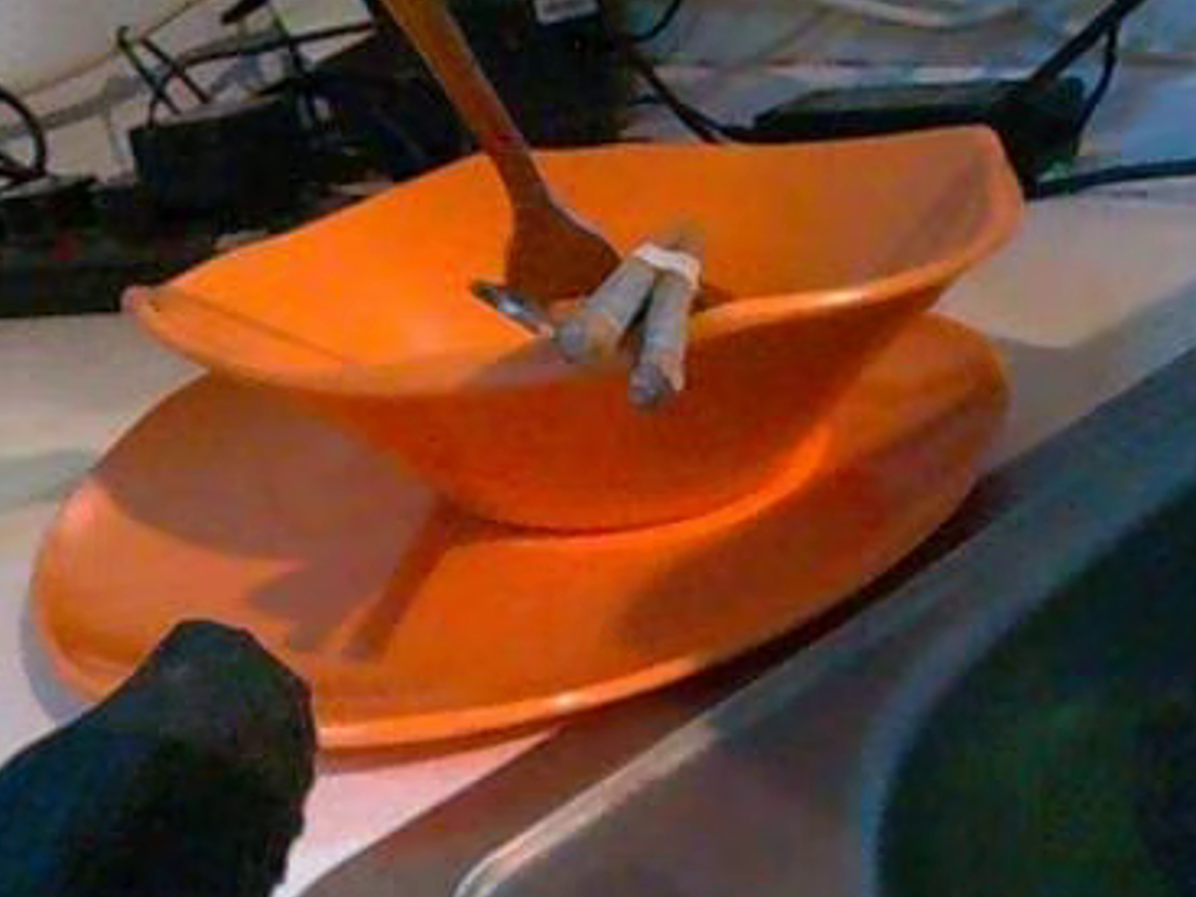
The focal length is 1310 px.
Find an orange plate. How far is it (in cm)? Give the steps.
Position in the image: (433, 622)
Edges: (35, 585), (954, 506)
Apparent size = sqrt((954 - 35)^2 + (585 - 506)^2) = 922 px
Actual size: about 20.1 cm
Distance from the camera = focal length * actual size / apparent size = 1310 * 20.1 / 922 = 28.6 cm
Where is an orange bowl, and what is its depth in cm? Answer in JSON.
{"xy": [352, 313], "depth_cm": 34.2}
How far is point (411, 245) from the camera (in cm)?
35.8
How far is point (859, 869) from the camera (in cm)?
19.6
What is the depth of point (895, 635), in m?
0.25
